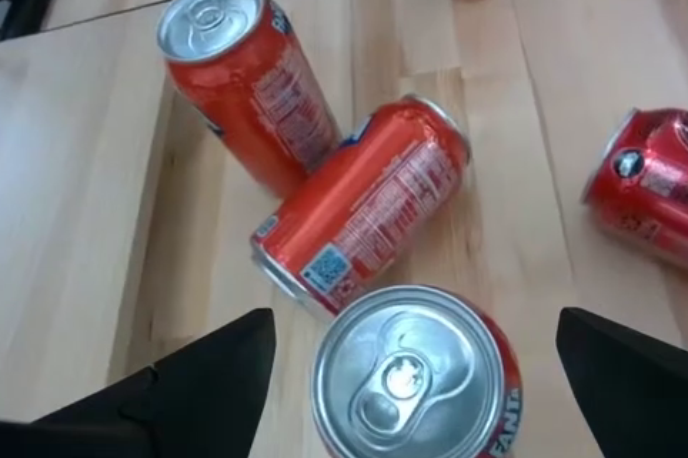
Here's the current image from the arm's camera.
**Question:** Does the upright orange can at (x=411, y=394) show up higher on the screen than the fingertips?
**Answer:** No.

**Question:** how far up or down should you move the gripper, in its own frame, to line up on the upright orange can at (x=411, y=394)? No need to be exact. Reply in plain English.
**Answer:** It's 29 mm down.

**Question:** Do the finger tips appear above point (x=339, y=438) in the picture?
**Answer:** Yes.

